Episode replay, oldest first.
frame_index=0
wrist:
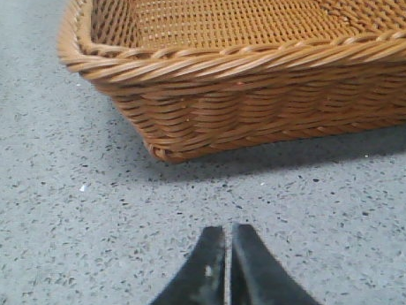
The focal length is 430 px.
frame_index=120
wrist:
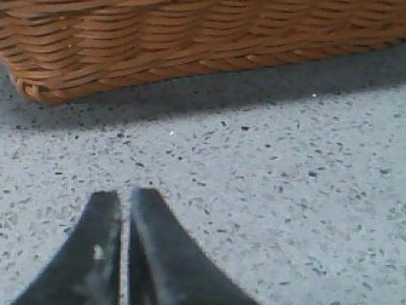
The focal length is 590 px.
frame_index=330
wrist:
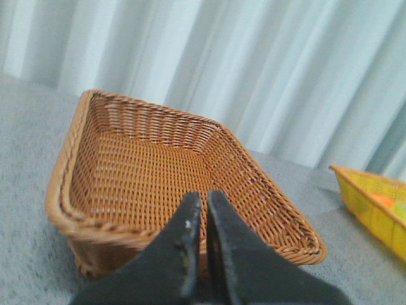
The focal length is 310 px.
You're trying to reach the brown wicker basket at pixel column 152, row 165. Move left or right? left
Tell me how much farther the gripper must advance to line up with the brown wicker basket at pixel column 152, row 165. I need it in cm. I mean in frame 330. roughly 29.1 cm
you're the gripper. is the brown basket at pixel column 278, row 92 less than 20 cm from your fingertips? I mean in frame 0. yes
